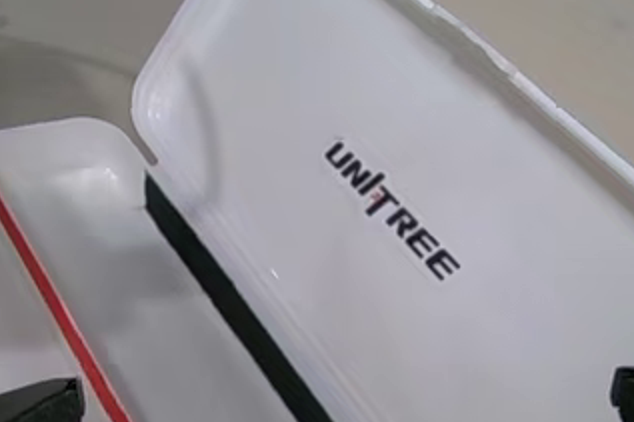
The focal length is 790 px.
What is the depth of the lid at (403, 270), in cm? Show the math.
Actual size ≈ 8.9 cm
Endpoints: (308, 383), (547, 101)
Apparent size = √((547 - 308)² + (383 - 101)²) = 370 px
Depth = focal length · actual size / apparent size = 790 · 8.9 / 370 = 19.0 cm
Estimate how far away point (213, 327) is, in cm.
25.2
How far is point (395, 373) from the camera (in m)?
0.195
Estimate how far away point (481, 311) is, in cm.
18.3
